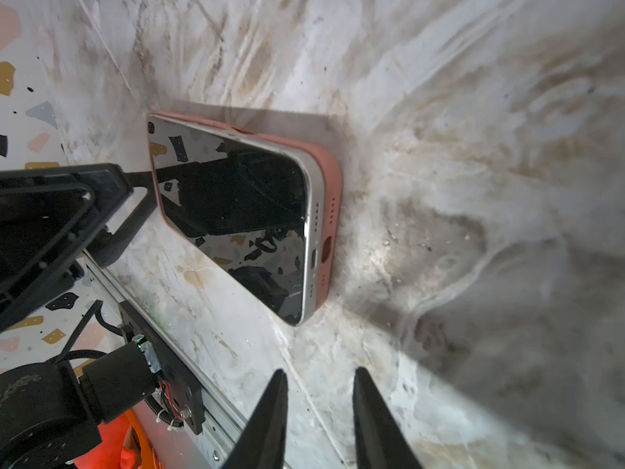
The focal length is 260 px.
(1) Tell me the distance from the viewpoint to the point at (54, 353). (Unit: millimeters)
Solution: Approximately 526 mm
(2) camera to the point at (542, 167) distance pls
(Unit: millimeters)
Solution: Approximately 63 mm
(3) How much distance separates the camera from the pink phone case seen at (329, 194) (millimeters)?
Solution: Approximately 95 mm
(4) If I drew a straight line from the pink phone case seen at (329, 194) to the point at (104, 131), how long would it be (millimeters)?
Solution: Approximately 282 mm
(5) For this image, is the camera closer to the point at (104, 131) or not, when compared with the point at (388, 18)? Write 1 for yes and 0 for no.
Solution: 0
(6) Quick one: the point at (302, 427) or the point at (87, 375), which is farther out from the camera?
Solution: The point at (87, 375)
